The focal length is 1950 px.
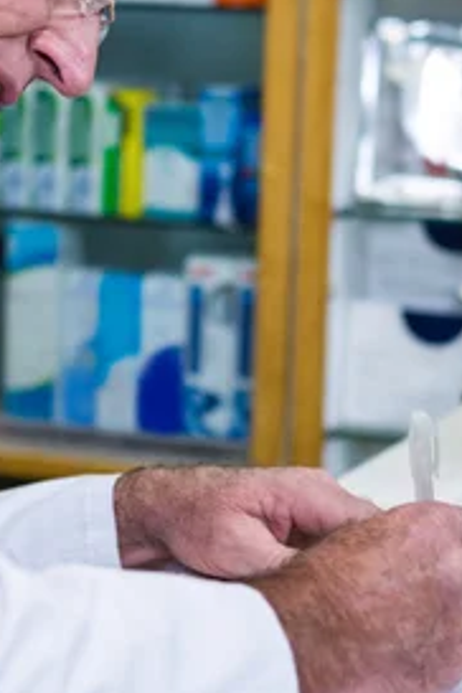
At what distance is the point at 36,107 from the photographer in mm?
3387

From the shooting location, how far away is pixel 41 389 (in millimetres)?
3509

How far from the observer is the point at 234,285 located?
3374 mm

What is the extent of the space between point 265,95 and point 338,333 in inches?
16.7

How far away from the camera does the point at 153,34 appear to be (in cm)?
348

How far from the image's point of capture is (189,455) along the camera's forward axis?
3.42 m

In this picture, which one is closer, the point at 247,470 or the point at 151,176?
the point at 247,470

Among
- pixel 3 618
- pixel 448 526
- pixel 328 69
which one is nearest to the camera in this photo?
pixel 3 618

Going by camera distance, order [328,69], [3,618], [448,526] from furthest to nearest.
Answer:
[328,69] → [448,526] → [3,618]

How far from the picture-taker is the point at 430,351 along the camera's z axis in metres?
3.30

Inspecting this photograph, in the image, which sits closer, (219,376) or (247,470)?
(247,470)

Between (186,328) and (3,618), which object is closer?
(3,618)

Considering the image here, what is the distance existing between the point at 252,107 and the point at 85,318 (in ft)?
1.60

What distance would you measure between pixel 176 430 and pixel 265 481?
7.27 ft

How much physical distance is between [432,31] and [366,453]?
0.73m

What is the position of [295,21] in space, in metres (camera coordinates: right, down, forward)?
(0.11, -0.53, 3.18)

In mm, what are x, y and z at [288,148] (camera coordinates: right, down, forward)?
(94, -327, 3221)

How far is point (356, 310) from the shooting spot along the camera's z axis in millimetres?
3319

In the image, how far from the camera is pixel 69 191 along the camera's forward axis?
3430 mm

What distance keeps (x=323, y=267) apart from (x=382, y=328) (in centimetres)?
17

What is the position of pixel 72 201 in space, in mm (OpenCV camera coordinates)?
(-280, -255, 3431)

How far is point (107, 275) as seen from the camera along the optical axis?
11.3 feet

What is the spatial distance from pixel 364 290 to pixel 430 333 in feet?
0.59
